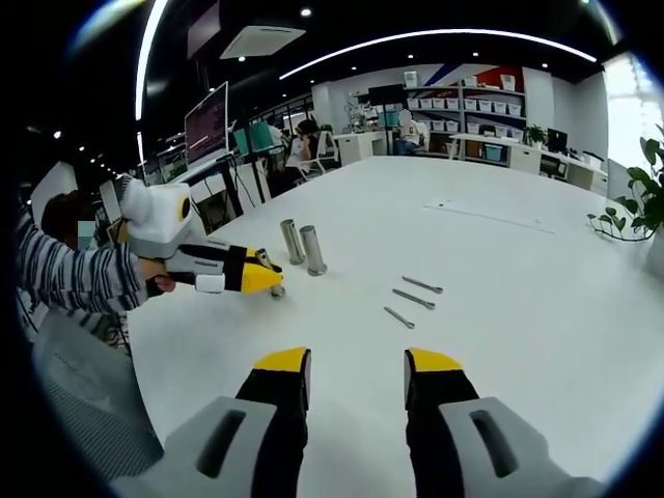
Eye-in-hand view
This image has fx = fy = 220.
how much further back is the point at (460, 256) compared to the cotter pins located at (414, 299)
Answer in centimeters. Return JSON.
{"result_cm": 5.1}
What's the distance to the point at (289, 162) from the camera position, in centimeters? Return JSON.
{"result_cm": 233.1}
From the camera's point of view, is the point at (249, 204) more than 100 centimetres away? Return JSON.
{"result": true}
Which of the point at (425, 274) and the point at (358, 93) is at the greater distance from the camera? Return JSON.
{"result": "point at (358, 93)"}
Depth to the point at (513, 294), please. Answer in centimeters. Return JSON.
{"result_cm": 20.0}
